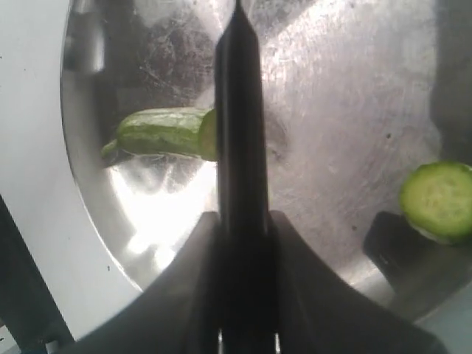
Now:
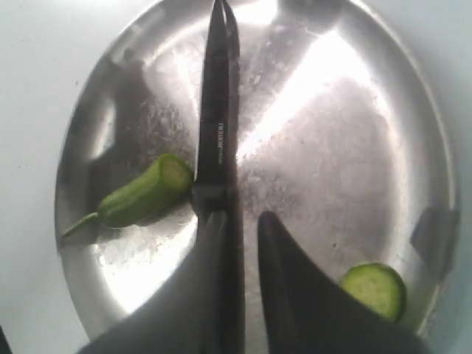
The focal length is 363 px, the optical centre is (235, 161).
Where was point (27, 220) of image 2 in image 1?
[44, 126]
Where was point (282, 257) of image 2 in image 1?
on the gripper
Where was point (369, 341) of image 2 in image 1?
on the gripper
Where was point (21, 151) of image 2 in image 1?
[32, 53]
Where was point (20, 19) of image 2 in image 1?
out of view
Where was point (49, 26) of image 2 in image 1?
out of view
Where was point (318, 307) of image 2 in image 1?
on the gripper
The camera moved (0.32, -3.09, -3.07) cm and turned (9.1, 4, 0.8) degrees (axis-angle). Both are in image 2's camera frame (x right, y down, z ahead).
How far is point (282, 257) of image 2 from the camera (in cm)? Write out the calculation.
In image 1: it moves with the camera, so can't triangulate
Depth by eye ~ 9.1 cm
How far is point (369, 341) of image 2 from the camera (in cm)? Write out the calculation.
In image 1: it moves with the camera, so can't triangulate
Depth by eye ~ 5.8 cm
